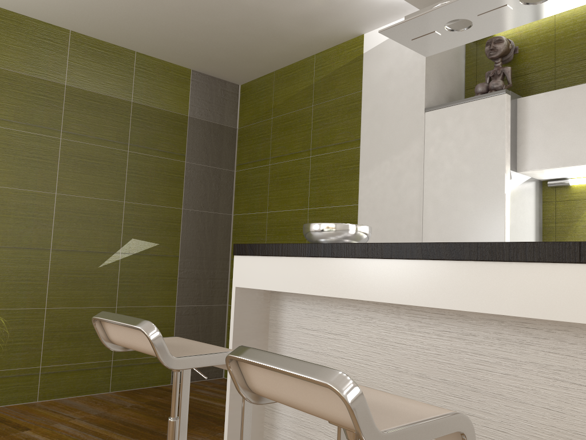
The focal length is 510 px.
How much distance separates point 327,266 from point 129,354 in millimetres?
2774

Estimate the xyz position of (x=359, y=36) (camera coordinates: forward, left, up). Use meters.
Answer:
(3.74, -0.49, 1.35)

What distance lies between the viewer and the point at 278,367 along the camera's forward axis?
102 centimetres

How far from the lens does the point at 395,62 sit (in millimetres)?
3461

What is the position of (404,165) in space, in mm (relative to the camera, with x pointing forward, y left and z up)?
(3321, -728, 354)

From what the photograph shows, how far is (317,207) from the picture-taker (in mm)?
3904

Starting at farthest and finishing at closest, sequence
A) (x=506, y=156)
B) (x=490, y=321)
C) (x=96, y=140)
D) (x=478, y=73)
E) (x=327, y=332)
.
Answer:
(x=96, y=140) → (x=478, y=73) → (x=506, y=156) → (x=327, y=332) → (x=490, y=321)

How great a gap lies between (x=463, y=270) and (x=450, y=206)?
1662 millimetres

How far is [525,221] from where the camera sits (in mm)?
2929

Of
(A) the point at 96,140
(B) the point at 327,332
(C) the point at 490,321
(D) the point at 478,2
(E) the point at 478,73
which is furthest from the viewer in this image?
(A) the point at 96,140

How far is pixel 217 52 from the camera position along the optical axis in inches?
163

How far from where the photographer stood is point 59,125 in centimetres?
378

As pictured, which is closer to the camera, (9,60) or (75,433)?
(75,433)

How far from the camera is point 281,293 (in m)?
2.37

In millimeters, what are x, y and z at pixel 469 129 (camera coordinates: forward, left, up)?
(2990, -1040, 534)

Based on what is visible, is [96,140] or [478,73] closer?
[478,73]

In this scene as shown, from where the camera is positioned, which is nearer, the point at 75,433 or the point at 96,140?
the point at 75,433

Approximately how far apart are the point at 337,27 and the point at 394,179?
3.90 feet

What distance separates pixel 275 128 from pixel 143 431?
101 inches

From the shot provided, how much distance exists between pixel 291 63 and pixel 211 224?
1.58 meters

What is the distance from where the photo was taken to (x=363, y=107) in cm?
364

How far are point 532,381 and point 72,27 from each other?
12.6ft

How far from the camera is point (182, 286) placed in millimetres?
4400
